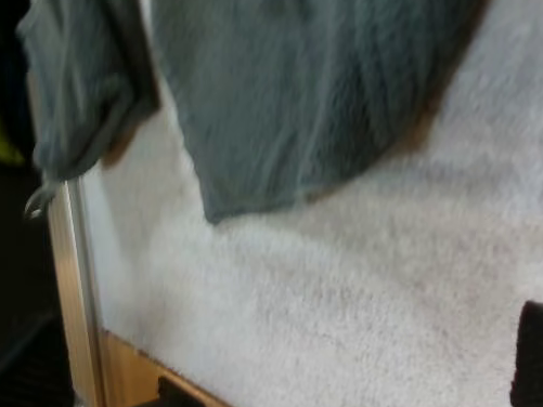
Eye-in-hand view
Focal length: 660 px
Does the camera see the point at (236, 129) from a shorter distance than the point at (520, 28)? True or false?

False

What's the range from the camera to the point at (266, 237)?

Approx. 359 millimetres

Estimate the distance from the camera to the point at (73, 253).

Approx. 668 millimetres

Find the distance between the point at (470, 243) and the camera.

Approx. 239 millimetres

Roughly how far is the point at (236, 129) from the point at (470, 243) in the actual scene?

Approx. 162 millimetres

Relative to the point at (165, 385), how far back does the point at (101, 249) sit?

Approx. 81 millimetres

